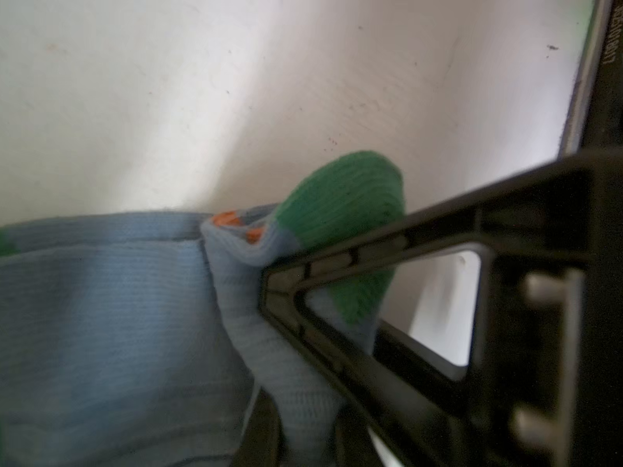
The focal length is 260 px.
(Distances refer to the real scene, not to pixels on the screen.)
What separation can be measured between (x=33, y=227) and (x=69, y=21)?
6.4 centimetres

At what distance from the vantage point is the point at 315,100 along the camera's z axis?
11.1 cm

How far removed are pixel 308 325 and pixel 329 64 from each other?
102 mm

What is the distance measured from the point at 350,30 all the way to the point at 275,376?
134 mm

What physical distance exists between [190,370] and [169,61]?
104 millimetres

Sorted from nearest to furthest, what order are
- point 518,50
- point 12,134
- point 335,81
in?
1. point 12,134
2. point 335,81
3. point 518,50

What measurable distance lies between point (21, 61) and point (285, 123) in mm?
85

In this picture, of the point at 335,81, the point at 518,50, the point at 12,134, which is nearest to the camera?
the point at 12,134

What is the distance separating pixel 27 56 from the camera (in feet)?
0.263

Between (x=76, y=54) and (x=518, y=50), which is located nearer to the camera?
(x=76, y=54)

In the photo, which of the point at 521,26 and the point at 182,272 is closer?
the point at 182,272

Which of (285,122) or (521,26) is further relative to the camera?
(521,26)

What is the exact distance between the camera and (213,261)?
0.089 m

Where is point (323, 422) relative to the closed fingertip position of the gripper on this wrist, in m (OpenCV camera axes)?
(0.005, -0.005, -0.027)

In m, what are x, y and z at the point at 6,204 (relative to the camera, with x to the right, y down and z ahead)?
(-0.093, -0.008, 0.078)

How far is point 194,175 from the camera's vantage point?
0.095 metres

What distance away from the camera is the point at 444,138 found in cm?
13.4

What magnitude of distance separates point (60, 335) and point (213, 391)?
0.052 m

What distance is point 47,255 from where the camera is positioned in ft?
0.257

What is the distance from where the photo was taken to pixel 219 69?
0.321 feet

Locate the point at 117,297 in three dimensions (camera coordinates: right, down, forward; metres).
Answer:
(-0.064, 0.020, 0.085)

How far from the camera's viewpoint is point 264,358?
79 mm

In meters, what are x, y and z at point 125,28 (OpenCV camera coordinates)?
(-0.064, -0.066, 0.089)

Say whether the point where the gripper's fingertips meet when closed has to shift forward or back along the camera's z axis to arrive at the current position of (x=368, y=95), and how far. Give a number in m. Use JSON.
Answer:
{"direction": "forward", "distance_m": 0.025}

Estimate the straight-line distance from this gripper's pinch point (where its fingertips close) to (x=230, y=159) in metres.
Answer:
0.082

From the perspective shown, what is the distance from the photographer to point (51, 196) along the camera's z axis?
8.1 cm

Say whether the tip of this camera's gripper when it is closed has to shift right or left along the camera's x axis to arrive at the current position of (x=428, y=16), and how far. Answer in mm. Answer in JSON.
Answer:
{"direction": "right", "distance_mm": 62}
